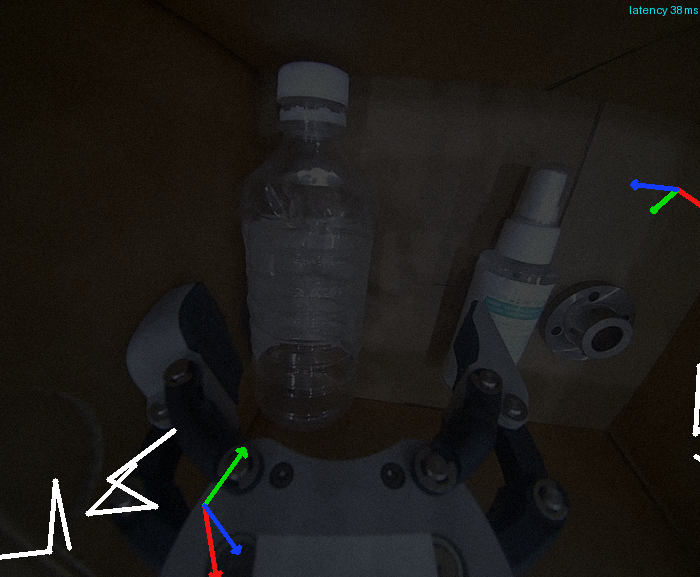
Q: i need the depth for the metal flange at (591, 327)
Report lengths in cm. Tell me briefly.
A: Somewhere near 14.6 cm.
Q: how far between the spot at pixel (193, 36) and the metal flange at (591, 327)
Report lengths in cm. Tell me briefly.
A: Just about 23.6 cm.
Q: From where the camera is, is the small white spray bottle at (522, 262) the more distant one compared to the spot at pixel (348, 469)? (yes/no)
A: yes
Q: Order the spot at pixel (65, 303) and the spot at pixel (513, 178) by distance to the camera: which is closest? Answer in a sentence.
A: The closer one is the spot at pixel (65, 303).
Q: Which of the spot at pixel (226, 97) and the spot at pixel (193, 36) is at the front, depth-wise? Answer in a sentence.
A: That's the spot at pixel (193, 36).
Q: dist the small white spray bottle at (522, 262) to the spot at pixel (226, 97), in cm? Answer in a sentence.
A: The distance is about 16.0 cm.
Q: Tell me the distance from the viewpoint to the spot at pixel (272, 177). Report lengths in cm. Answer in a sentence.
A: It's 11.0 cm away.
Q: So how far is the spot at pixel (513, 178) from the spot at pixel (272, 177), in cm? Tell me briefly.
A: About 12.9 cm.
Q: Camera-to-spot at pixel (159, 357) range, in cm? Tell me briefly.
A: 7.8 cm or so.
